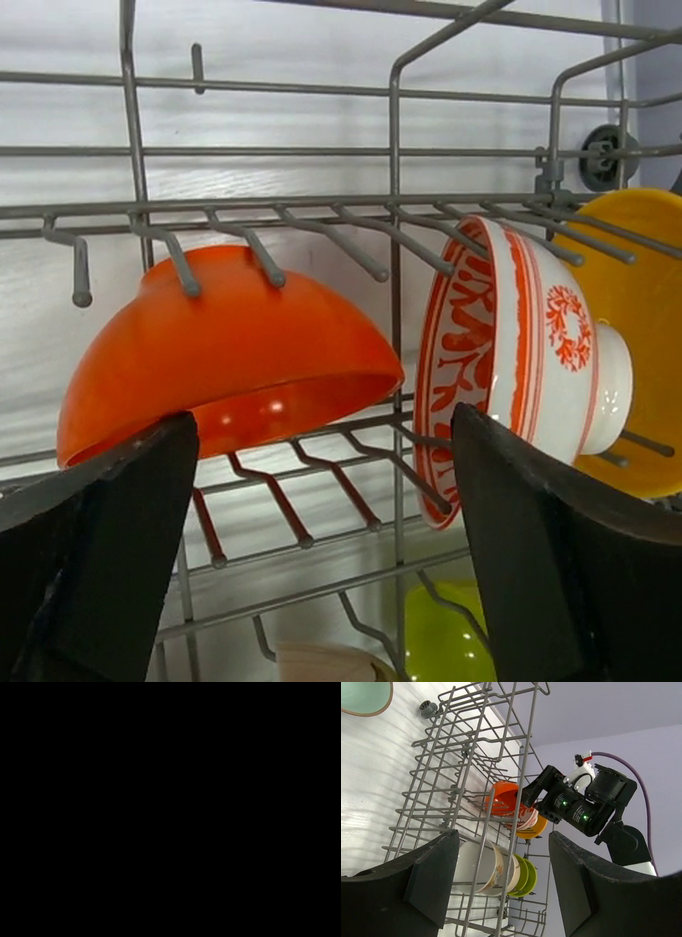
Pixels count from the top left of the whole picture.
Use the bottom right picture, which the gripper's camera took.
Between the spot at 457,846 and the spot at 634,839, the one closer to the camera is the spot at 457,846.
The camera is separated from the spot at 648,793 by 27.0 in.
In camera coordinates, the spot at 506,853 has a depth of 19.3 in.
From the lens, the spot at 581,802 is about 15.1 in away.
Comparing the spot at 659,743 with the spot at 438,863, the nearer to the camera is the spot at 438,863.
